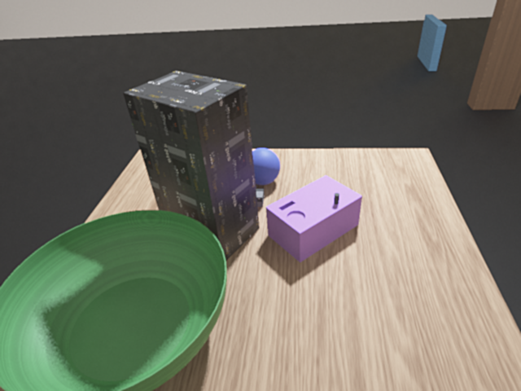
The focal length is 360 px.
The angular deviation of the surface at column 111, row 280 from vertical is 58°.
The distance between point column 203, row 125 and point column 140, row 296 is 0.207 metres.
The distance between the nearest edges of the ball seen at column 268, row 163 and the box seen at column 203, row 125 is 0.065 metres.
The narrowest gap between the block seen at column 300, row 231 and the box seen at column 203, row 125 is 0.016 metres.
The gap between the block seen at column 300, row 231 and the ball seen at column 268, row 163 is 0.074 metres.
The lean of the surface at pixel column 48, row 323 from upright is 51°.
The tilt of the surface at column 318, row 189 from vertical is 90°.
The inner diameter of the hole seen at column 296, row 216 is 0.022 metres.
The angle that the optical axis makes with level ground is 37°.
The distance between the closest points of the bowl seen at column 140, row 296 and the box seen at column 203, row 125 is 0.011 metres.
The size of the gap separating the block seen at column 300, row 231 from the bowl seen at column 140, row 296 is 0.087 metres.
